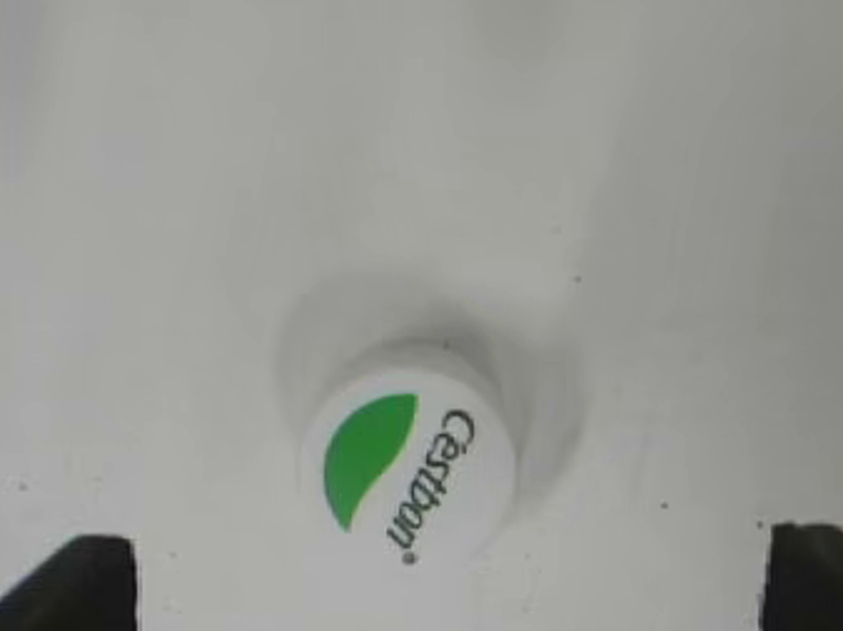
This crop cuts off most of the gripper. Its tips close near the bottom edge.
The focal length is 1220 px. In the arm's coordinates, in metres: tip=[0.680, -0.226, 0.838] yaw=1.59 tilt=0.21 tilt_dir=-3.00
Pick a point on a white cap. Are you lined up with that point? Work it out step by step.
White cap: at (407, 457)
Spot straight below the gripper: (457, 491)
Error right in the picture ≈ -0.007 m
Error up in the picture ≈ 0.004 m
Picture right, in the arm's axes = (cos(yaw), sin(yaw)) = (cos(1.59), sin(1.59)) = (-0.019, 1.000)
Picture up, in the arm's axes = (-sin(yaw), cos(yaw)) = (-1.000, -0.019)
Move = error right × picture right + error up × picture up = -0.007 × (-0.019, 1.000) + 0.004 × (-1.000, -0.019) = (-0.004, -0.007) m
Target = tip + move = (0.680, -0.226) + (-0.004, -0.007) = (0.676, -0.233) m
Distance to move = √((-0.004)² + (-0.007)²) = 0.008 m
Lined up (within 0.02 m)? 0.008 < 0.02, so yes
